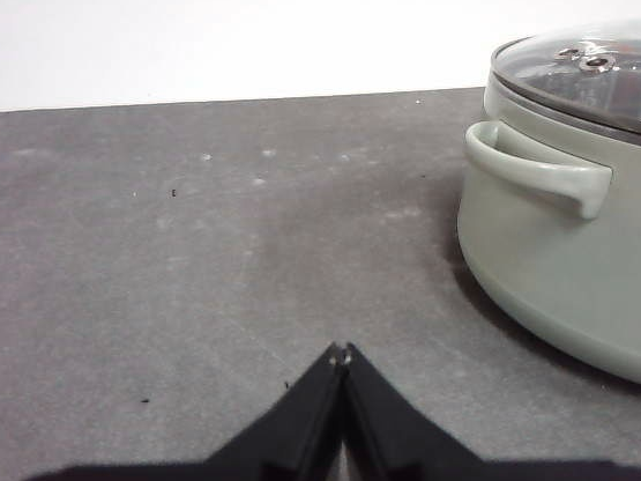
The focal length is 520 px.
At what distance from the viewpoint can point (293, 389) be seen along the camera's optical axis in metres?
0.104

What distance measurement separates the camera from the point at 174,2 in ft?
2.117

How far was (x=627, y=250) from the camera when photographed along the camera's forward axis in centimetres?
22.3

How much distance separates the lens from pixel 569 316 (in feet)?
0.836

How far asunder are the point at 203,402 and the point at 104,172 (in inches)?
12.50

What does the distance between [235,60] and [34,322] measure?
46.9cm

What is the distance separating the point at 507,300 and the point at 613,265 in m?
0.070

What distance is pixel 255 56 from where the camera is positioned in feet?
2.277

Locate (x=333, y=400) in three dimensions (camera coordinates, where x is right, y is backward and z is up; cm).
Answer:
(0.3, -10.6, -3.3)

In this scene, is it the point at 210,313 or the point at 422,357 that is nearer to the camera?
the point at 422,357

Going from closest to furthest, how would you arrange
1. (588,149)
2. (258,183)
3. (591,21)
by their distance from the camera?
(588,149)
(258,183)
(591,21)

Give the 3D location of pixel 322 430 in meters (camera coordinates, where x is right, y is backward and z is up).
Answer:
(0.000, -0.095, -0.035)

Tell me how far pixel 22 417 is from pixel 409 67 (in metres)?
0.641

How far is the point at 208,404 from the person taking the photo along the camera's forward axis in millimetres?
266

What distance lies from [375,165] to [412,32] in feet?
0.947

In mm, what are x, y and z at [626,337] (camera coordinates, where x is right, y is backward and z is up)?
(144, -241, -45)

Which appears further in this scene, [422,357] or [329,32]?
[329,32]

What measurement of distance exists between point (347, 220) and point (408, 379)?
178 millimetres

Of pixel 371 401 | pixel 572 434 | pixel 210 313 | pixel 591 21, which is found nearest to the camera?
pixel 371 401

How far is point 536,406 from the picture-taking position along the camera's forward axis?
26.1cm

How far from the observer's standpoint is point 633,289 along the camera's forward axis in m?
0.228

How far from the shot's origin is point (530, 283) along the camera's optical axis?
10.62 inches

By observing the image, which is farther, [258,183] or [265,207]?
[258,183]
